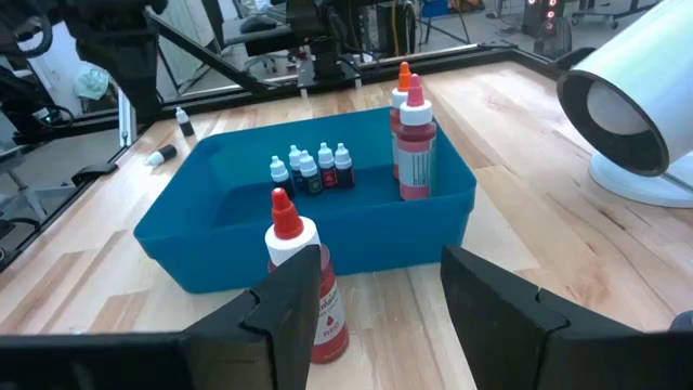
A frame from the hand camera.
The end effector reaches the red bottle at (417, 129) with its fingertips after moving 5.0 centimeters right, 0.4 centimeters up and 20.5 centimeters forward.
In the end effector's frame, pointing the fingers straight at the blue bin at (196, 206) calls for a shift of 15.8 centimeters left and 7.6 centimeters down.
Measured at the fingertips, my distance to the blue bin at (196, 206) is 28.7 centimeters.
